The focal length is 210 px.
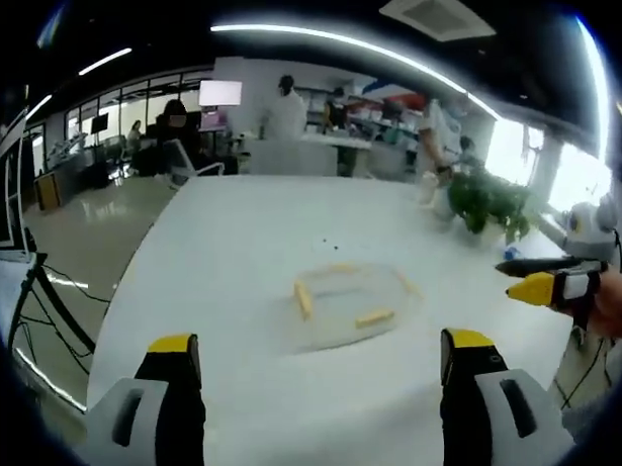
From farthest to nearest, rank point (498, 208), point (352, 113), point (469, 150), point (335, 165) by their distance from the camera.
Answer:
point (352, 113)
point (469, 150)
point (335, 165)
point (498, 208)

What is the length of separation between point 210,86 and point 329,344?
2895mm

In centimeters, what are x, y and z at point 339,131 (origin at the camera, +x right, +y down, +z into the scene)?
(49.9, -183.7, 356.7)

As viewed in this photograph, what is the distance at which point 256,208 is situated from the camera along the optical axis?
66.7 centimetres

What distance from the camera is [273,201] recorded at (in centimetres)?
72.4

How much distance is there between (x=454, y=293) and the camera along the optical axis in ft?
1.33

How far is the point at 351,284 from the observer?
41.6 centimetres

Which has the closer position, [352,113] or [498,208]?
[498,208]

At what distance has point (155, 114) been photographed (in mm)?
3368

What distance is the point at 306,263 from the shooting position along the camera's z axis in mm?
462

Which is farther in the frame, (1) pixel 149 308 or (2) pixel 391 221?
(2) pixel 391 221

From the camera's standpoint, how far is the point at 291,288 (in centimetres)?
39.3

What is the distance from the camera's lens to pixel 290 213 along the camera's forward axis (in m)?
0.66

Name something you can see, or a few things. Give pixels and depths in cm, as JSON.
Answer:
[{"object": "white bench", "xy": [244, 255], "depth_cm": 46.1}]

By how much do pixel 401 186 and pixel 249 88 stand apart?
13.569 feet

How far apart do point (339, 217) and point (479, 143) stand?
579.0 cm

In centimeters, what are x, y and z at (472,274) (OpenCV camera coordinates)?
(45.7, 11.8, 47.2)

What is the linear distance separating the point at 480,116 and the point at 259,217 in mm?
6234
